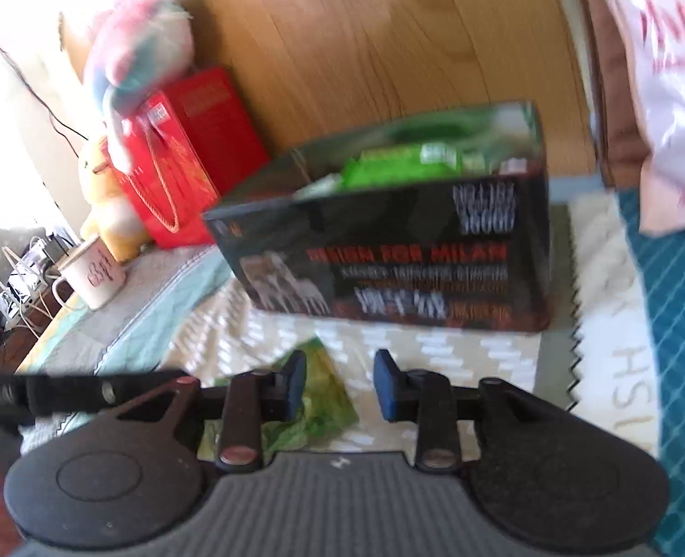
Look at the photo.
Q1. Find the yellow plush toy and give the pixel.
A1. (114, 213)

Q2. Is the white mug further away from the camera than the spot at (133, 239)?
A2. No.

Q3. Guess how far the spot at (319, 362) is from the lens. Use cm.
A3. 18.6 centimetres.

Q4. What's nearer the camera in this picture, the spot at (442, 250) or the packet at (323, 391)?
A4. The spot at (442, 250).

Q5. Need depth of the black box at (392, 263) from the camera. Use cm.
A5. 16.0 centimetres.

